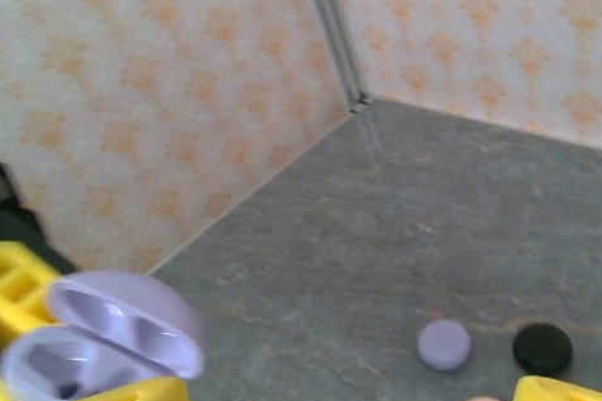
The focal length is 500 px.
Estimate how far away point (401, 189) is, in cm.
68.0
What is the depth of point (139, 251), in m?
0.775
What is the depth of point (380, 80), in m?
0.903
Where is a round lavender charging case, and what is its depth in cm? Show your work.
Pixel: (131, 330)
Opposite edges: (2, 353), (192, 313)
Apparent size = sqrt((192 - 2)^2 + (353 - 313)^2) = 194 px
Physical size: about 5.0 cm
Distance = focal length * physical size / apparent size = 500 * 5.0 / 194 = 12.9 cm
